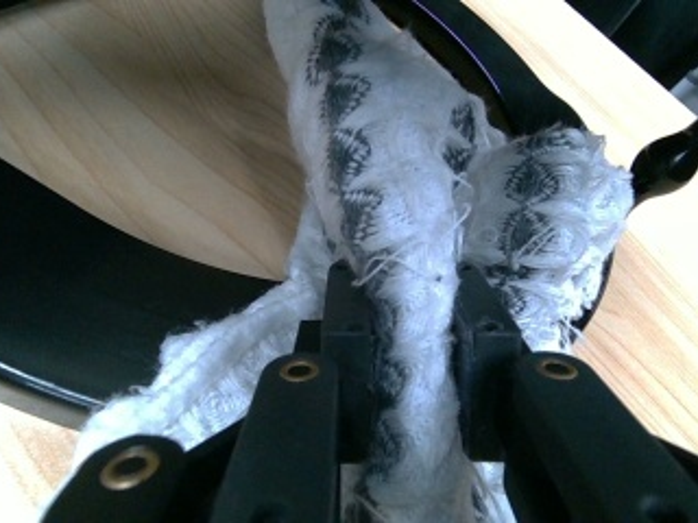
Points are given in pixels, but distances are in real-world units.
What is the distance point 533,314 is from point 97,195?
110 millimetres

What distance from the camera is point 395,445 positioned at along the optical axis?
0.078 metres

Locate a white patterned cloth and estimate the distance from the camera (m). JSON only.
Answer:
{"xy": [389, 197], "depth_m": 0.085}

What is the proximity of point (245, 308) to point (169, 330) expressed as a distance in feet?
0.049

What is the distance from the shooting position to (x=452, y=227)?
0.294 feet

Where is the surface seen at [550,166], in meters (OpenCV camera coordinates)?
(0.044, -0.021, 0.103)

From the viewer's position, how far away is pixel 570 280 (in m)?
0.100

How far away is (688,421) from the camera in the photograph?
0.511 feet

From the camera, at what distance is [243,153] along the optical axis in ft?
0.492

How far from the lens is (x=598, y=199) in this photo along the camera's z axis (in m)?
0.104

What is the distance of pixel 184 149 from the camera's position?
0.468 feet

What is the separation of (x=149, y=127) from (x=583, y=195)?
121mm

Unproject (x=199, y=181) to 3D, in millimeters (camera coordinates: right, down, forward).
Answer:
(-43, -23, 138)

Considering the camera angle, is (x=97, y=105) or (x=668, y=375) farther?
(x=668, y=375)

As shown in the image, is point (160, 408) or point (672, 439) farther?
point (672, 439)

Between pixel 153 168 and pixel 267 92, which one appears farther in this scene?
pixel 267 92

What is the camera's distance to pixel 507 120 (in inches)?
8.07

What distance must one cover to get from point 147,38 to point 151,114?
0.127 ft
